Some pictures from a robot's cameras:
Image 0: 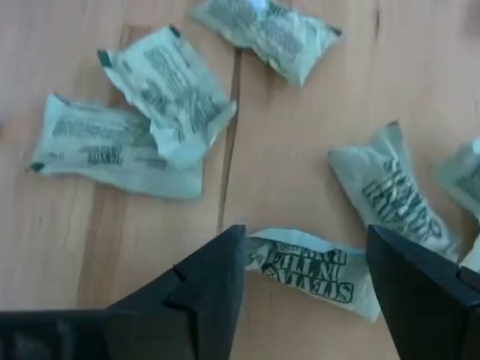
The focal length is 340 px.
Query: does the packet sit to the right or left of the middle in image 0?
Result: Left.
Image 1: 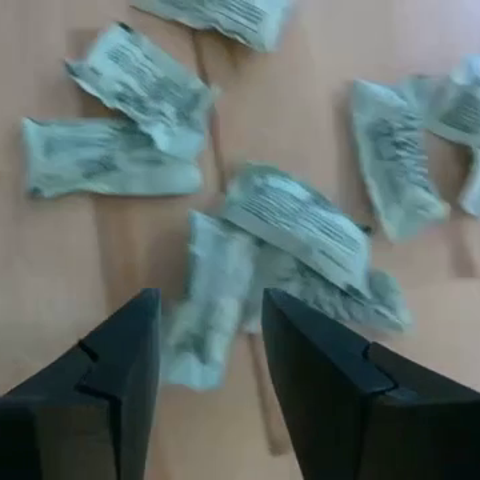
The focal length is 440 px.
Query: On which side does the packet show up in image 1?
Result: Left.
